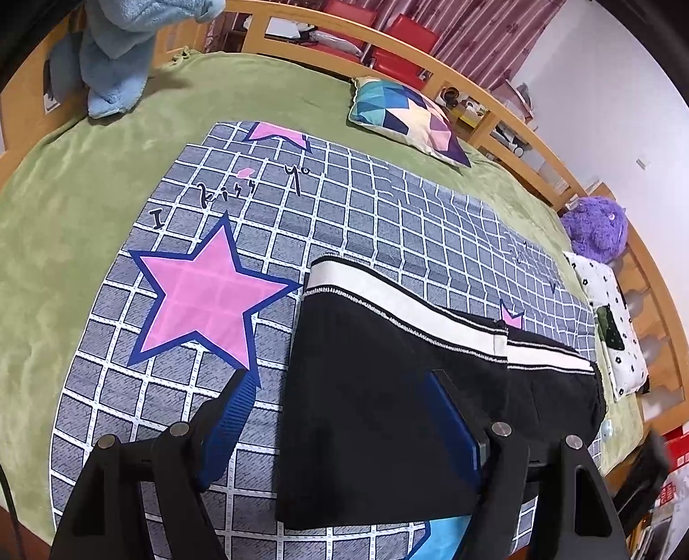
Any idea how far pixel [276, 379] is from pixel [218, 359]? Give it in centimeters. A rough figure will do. Estimated: 5 cm.
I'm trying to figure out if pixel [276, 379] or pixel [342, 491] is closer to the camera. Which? Pixel [342, 491] sits closer.
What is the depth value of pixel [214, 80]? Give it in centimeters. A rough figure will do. Depth: 53 cm.
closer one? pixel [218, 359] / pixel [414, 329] The nearer one is pixel [218, 359].
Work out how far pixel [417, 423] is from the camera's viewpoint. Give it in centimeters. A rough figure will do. I'd say 23 cm.
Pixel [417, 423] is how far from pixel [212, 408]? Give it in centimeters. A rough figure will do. Somewhere around 21 cm.
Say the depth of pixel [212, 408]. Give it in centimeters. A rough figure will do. 8 cm from the camera.
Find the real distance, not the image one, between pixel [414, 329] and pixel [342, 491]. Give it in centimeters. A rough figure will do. My estimate is 18 cm.
